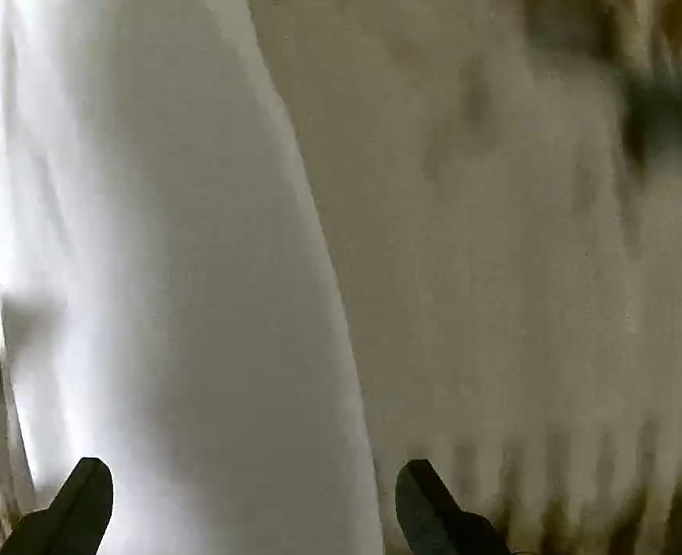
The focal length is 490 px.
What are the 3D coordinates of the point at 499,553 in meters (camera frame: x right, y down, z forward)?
(0.032, 0.049, 0.075)

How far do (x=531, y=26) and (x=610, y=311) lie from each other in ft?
0.37

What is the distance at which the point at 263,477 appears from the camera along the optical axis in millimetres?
200

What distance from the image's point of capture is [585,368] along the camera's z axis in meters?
0.16

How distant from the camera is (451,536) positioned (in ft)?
0.27

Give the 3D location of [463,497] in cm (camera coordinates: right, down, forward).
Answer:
(5.2, 8.4, 17.3)

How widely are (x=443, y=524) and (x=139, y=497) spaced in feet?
0.63

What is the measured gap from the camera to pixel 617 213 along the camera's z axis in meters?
0.16

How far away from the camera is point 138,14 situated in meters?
0.22

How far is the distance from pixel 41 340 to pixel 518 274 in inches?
9.67

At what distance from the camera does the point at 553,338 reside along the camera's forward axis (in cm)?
16.2

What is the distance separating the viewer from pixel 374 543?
0.19 m

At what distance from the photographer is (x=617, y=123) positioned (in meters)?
0.16

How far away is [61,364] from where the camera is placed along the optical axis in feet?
0.75

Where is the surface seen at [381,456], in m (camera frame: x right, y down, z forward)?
(0.018, 0.070, 0.182)
